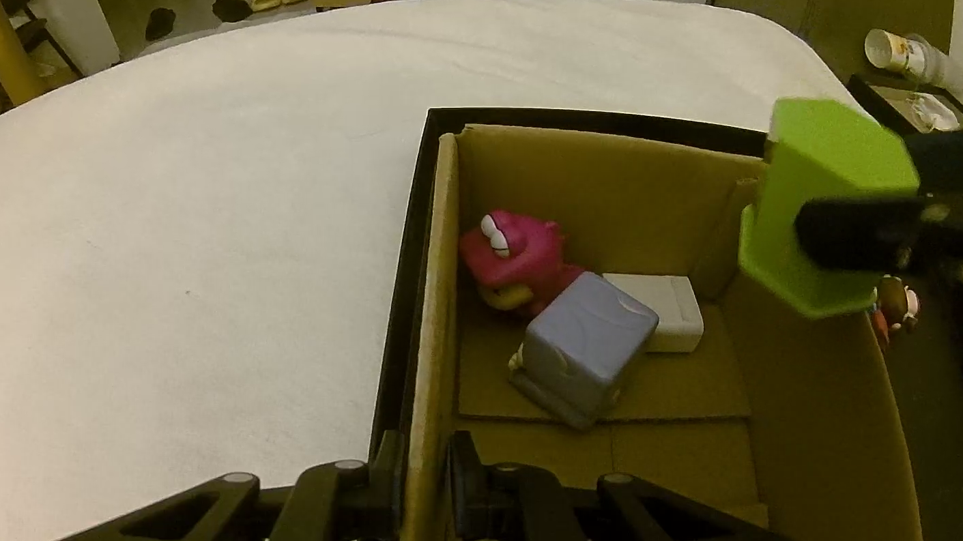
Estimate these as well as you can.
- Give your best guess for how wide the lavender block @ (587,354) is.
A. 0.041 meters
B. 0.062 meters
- A
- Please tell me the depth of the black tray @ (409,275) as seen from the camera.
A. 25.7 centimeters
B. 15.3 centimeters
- A
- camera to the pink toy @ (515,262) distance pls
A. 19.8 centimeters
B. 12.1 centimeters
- A
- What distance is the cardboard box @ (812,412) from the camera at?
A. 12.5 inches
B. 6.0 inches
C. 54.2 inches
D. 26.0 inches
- B
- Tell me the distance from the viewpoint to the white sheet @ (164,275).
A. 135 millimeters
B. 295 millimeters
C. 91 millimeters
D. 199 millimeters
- B
